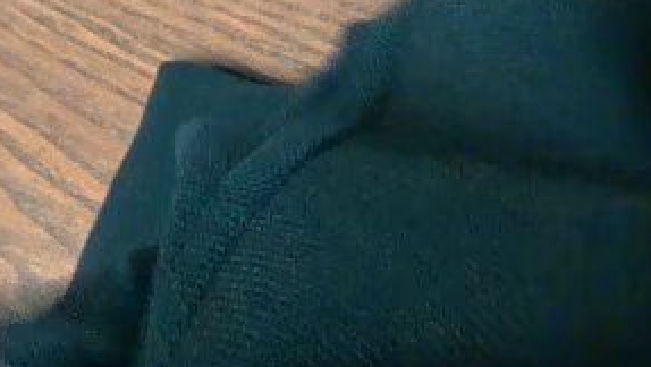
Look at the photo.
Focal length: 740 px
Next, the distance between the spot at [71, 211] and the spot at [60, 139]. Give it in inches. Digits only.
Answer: 1.0
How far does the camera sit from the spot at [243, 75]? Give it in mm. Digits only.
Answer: 230
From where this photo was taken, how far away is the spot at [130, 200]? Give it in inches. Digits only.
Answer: 8.6
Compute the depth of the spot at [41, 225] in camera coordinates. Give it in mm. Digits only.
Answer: 218
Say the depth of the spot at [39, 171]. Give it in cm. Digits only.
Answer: 22.3
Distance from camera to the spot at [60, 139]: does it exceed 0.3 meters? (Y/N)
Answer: N.
